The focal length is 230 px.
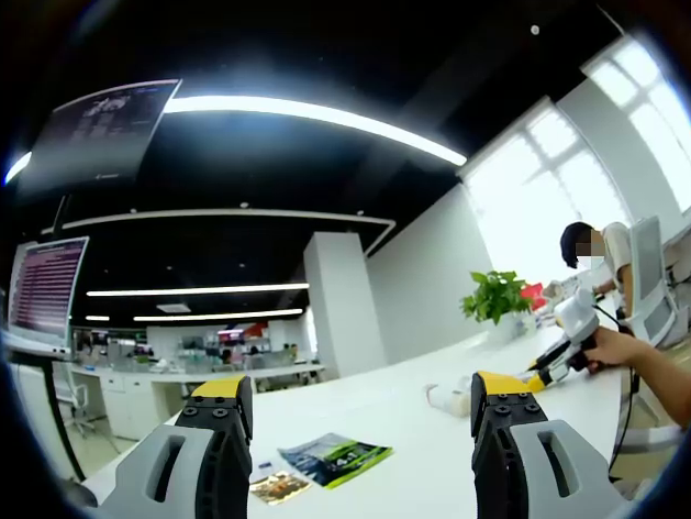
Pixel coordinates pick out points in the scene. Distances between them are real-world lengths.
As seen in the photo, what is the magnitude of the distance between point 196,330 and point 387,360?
541.9 cm

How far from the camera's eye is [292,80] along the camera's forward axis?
1456 millimetres

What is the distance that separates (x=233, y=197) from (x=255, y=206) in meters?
0.338

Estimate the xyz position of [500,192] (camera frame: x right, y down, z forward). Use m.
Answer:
(1.756, -0.788, 2.164)

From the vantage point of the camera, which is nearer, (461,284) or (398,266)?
(461,284)

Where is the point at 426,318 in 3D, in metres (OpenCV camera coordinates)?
(1.167, 0.841, 3.135)

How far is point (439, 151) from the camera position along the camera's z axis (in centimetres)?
212.3

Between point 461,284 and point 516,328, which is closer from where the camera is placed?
point 516,328

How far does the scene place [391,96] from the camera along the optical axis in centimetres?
171.6

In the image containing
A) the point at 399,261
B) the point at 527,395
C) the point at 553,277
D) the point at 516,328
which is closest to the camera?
the point at 527,395

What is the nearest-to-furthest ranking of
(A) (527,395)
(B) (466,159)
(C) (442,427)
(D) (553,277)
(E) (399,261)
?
(A) (527,395)
(C) (442,427)
(D) (553,277)
(B) (466,159)
(E) (399,261)

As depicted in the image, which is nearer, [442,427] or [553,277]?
[442,427]

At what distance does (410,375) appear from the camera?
815 millimetres

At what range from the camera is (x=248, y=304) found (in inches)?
221.57

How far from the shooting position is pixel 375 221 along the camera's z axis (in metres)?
3.429

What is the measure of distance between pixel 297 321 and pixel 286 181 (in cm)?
410.2

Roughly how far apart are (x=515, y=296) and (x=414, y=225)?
273.4 cm

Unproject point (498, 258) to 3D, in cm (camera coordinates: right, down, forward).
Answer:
(170.7, -2.5, 221.3)

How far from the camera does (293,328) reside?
223.51 inches

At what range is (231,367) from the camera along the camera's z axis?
11.772ft

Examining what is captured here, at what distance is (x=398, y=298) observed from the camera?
3.752 m

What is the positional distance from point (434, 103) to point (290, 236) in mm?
2730

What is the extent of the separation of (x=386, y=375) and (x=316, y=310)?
246.6 centimetres
